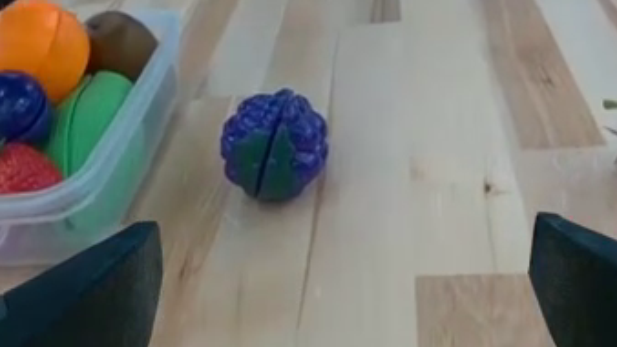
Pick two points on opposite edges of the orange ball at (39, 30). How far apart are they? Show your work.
True span ≈ 3.7 cm
Edges: (23, 71), (51, 1)
Apparent span = √((51 − 23)² + (71 − 1)²) = 75 px
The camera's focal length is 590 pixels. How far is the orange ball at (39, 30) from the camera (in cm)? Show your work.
Depth = focal length × true span ÷ apparent span = 590 × 3.7 ÷ 75 = 29.1 cm
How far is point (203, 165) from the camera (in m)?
0.317
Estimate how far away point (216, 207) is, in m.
0.287
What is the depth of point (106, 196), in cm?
26.2
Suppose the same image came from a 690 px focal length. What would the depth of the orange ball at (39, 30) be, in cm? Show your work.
Depth = focal length × true span ÷ apparent span = 690 × 3.7 ÷ 75 = 34.0 cm
